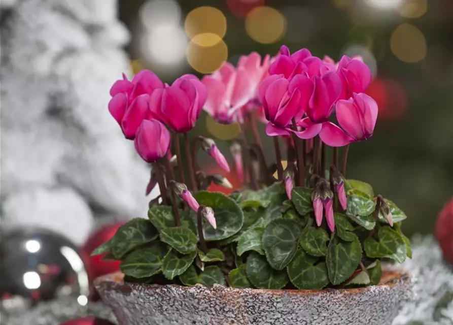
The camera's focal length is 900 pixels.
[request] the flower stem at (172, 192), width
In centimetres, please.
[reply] 0.3
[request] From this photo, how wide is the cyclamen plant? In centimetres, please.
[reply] 19.4
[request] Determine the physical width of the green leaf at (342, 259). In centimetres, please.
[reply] 3.2
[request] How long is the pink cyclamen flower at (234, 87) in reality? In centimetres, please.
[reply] 6.2
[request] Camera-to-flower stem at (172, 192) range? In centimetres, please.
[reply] 65.0
